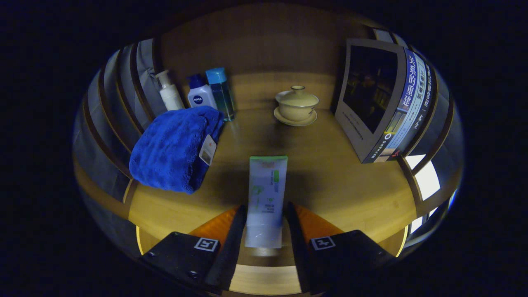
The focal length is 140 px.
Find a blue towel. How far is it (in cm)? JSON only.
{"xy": [173, 148], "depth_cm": 16.7}
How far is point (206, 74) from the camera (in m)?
0.198
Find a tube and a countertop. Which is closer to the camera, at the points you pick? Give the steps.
Tube: pixel (265, 198), depth ≈ 14.6 cm
Countertop: pixel (330, 173), depth ≈ 18.9 cm
Depths: 14.6 < 18.9
Closer to the camera: tube
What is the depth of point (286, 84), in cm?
27.1
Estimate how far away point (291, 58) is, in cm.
21.3
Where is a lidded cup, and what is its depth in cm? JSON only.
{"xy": [295, 105], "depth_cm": 21.6}
